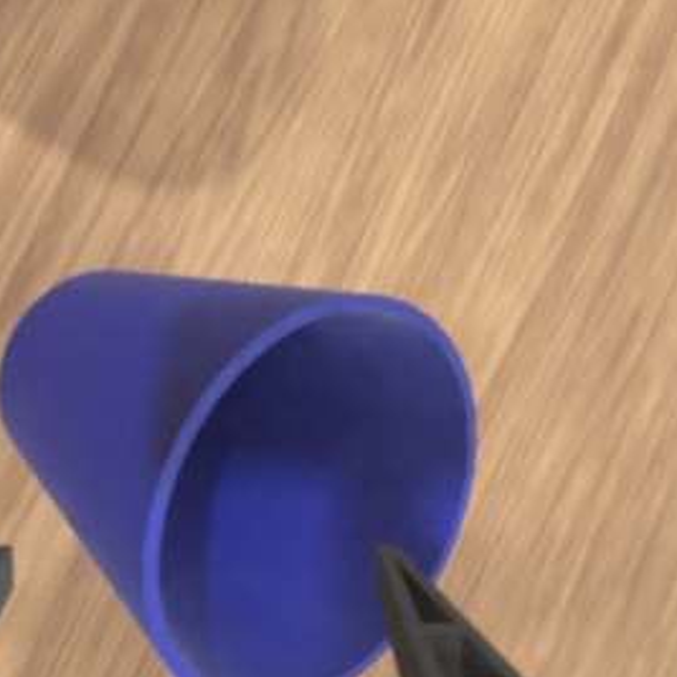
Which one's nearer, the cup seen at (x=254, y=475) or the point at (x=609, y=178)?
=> cup seen at (x=254, y=475)
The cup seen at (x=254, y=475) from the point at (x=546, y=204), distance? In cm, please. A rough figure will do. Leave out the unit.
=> 19
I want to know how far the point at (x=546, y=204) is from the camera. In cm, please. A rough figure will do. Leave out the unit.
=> 37
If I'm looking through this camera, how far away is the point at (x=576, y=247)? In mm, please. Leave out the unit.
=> 387
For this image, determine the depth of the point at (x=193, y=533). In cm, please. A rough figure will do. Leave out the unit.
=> 23
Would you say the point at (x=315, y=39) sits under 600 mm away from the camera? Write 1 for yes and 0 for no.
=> 1
